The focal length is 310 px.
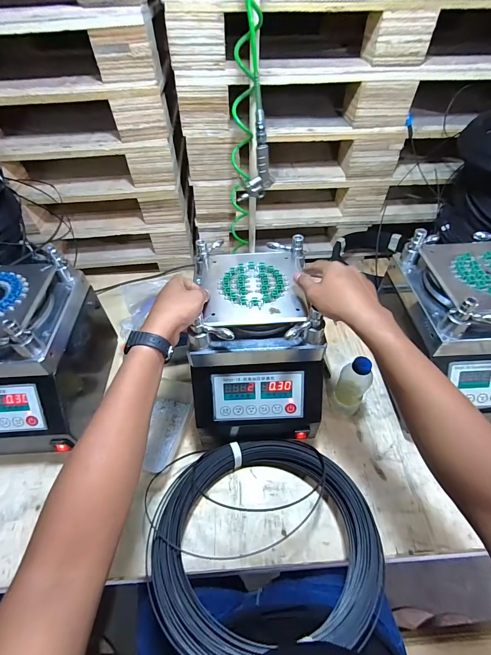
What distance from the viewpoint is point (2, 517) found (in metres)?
0.545

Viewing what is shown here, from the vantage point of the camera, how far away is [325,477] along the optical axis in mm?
496

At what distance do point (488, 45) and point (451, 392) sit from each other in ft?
4.272

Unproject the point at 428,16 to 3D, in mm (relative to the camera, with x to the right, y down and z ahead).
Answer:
(380, -645, 636)

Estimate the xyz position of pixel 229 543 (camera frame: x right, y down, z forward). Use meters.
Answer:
(-0.026, 0.358, 0.508)

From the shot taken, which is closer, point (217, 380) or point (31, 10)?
point (217, 380)

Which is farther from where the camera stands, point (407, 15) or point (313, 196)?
point (313, 196)

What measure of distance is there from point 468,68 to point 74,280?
971 mm

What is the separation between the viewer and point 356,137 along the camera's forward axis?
2.629 ft

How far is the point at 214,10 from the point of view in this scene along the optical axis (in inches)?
24.22

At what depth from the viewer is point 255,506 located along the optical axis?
54.5 centimetres

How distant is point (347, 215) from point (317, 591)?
36.97 inches

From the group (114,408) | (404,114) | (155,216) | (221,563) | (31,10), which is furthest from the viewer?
(155,216)

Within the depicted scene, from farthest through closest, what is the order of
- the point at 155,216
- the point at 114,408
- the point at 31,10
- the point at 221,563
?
the point at 155,216 → the point at 31,10 → the point at 221,563 → the point at 114,408

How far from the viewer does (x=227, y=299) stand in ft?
1.601

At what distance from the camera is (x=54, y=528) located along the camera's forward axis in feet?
0.896

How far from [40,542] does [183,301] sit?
0.281m

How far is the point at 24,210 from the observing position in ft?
3.005

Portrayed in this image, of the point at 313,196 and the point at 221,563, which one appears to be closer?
the point at 221,563

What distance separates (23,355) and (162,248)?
66.0 centimetres

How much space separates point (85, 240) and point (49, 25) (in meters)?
0.536

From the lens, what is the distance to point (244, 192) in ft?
2.365

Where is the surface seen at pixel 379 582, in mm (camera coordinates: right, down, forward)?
(175, 332, 400)
